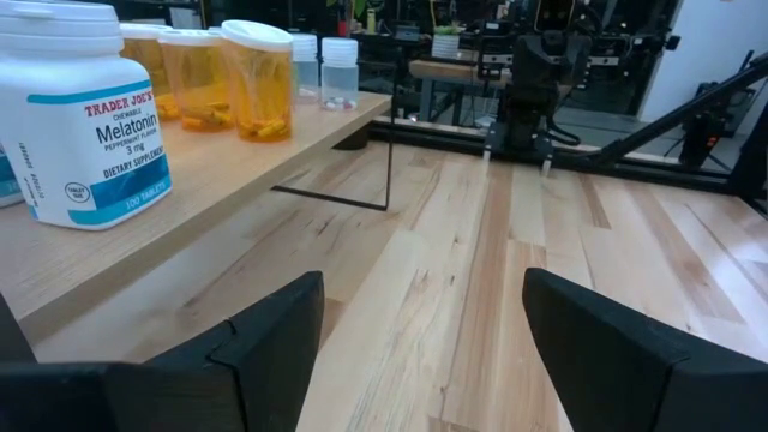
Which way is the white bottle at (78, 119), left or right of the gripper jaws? Left.
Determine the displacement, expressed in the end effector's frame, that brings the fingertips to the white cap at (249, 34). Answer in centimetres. Left: 9.8 cm, then up: 8.2 cm, then forward: 17.0 cm.
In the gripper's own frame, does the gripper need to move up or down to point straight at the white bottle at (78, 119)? Up.
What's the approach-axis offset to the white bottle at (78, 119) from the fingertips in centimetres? 4.8 cm.
